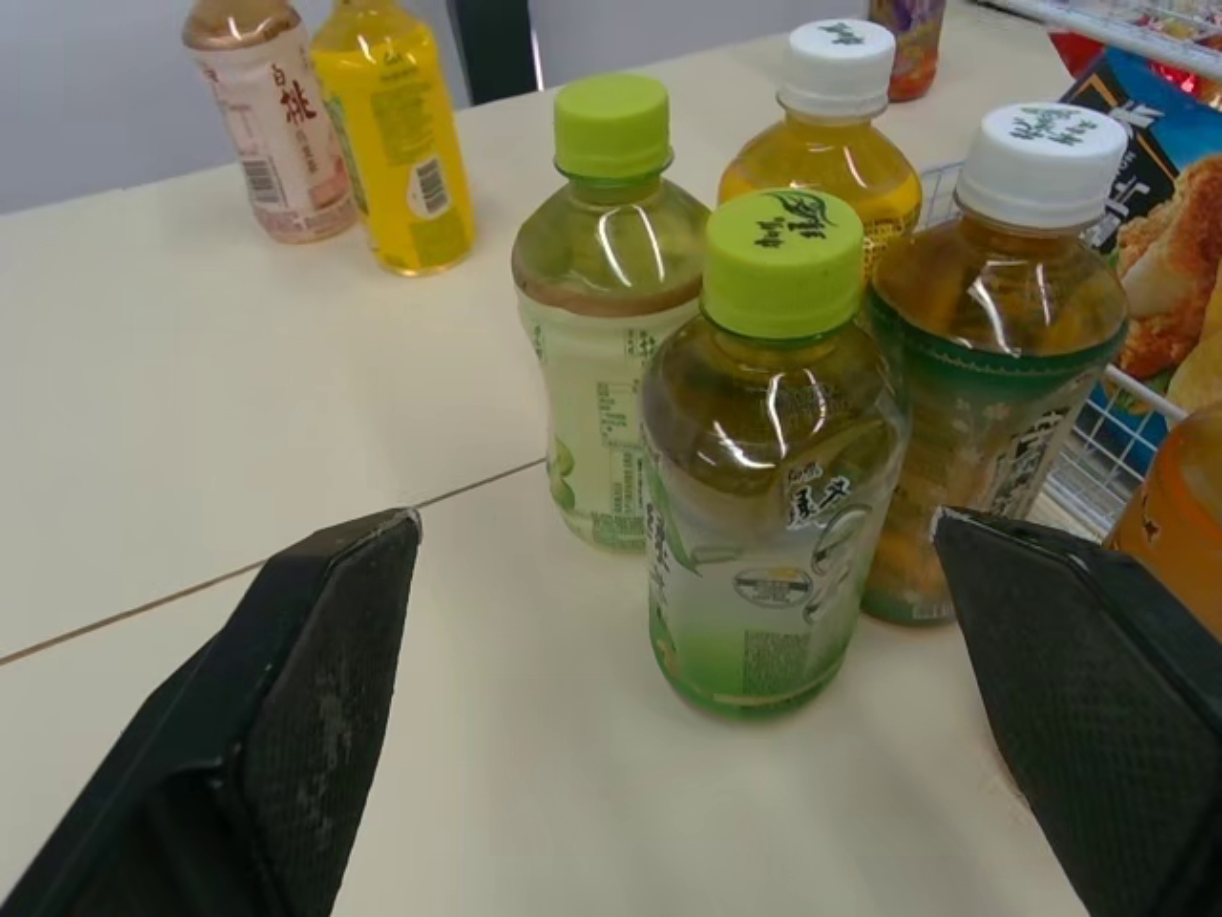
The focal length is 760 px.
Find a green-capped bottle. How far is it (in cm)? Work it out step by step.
Position in the image: (774, 459)
Opposite edges: (645, 456), (905, 445)
Apparent size = √((905 − 645)² + (456 − 445)²) = 260 px
Physical size ≈ 5.8 cm
Distance from the camera = focal length × physical size / apparent size = 760 × 5.8 / 260 = 17.0 cm
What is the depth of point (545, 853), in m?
0.207
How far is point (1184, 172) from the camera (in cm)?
25.1
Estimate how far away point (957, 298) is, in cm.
17.6
